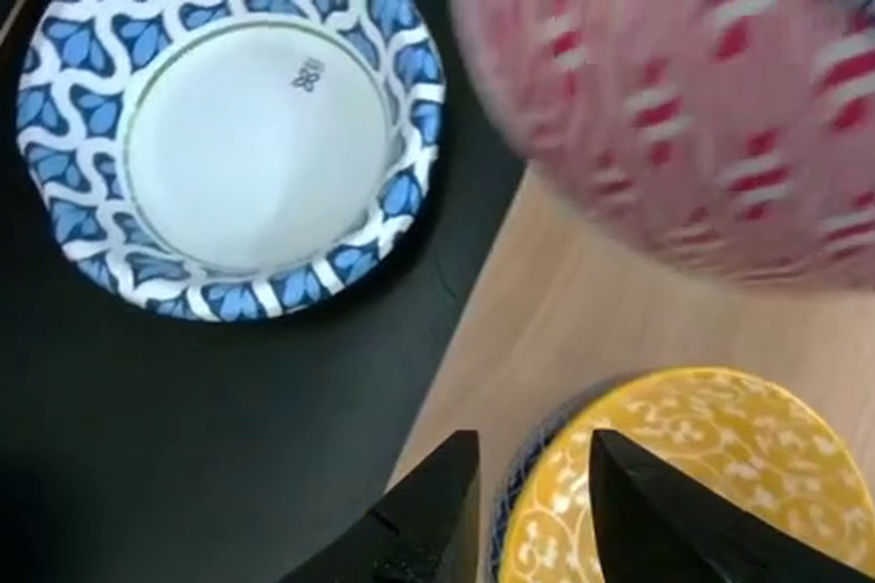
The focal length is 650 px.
Would a person carrying the wide bowl seen at <812, 142> over to the small bowl seen at <233, 118> have to move it toward the right or the left side of the photo? -> left
what vertical direction in the picture gets the gripper away from the small bowl seen at <233, 118>, down or up? -> down
If the small bowl seen at <233, 118> stays put, does the wide bowl seen at <812, 142> need a nudge closer to the camera or farther from the camera to meet it? -> farther
